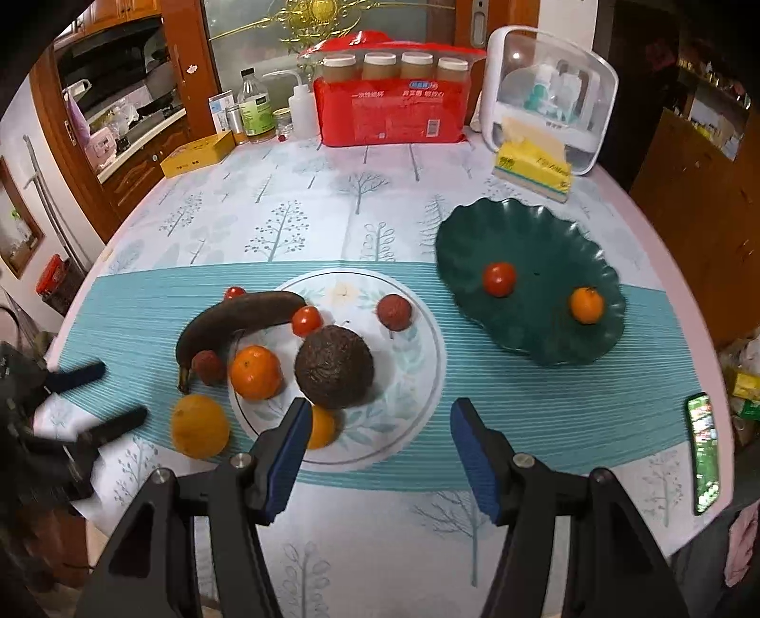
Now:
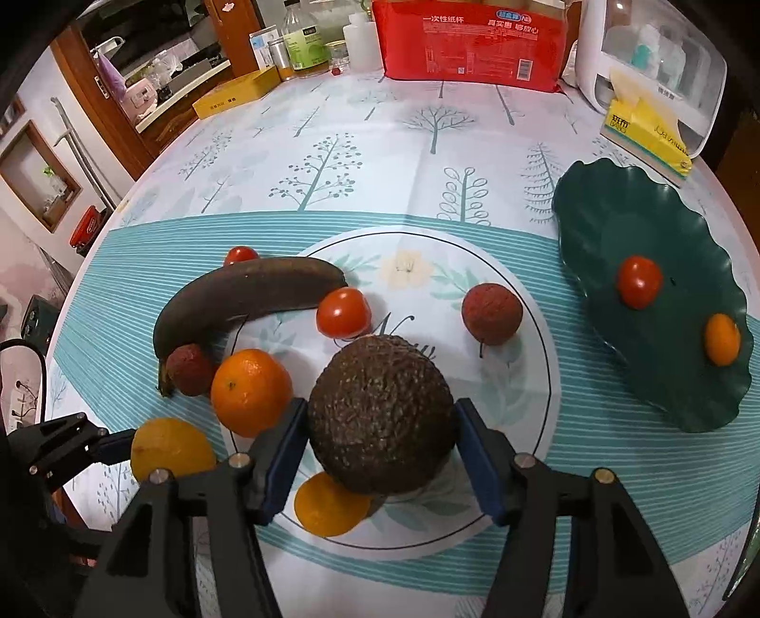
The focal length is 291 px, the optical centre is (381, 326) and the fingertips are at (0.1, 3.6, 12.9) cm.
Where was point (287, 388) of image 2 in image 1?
[278, 366]
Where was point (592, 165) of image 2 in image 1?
[472, 205]
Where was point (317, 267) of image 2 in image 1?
[288, 296]
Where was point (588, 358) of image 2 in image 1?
[464, 332]
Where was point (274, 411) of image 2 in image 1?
[272, 381]
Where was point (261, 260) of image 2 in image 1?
[251, 294]
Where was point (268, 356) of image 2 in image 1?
[264, 348]
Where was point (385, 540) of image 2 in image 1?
[348, 455]
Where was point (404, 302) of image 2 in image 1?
[343, 313]
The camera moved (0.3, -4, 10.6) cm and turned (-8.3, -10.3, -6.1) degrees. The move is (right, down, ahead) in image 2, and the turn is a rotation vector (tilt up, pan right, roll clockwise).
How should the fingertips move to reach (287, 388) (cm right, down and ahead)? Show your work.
Match in image 1: (278, 366)
Lens distortion: small
Corrected for the turn = (278, 366) rotated by (8.3, 10.3, 6.1) degrees = (333, 315)
Shift in y = 315 - 388 = -73 px
Pixels from centre = 315 - 326 = -11 px
Depth = (focal length * move down - pixels from centre * move ahead) / shift = (291 * (-4) - (-11) * 10.6) / (-73) = (-1164 - (-116.6)) / (-73) = -1047.4 / (-73) = 14.3 cm
Right of the camera ~ -4.8 cm
Down from the camera ~ 3.2 cm
Offset = (right, down, depth) - fingertips = (-4.8, 3.2, 14.3) - (0.1, 3.6, 12.9) = (-4.9, -0.4, 1.4) cm
Between the fingers? maybe
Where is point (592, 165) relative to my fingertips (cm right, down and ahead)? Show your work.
Match in image 1: (472, 205)
Lens distortion: too large to triangulate
Depth by eye ~ 17.2 cm
Right of the camera ~ 18.3 cm
Down from the camera ~ -14.0 cm
Offset = (right, down, depth) - fingertips = (18.3, -14.0, 17.2) - (0.1, 3.6, 12.9) = (18.2, -17.6, 4.3) cm
Between the fingers? no
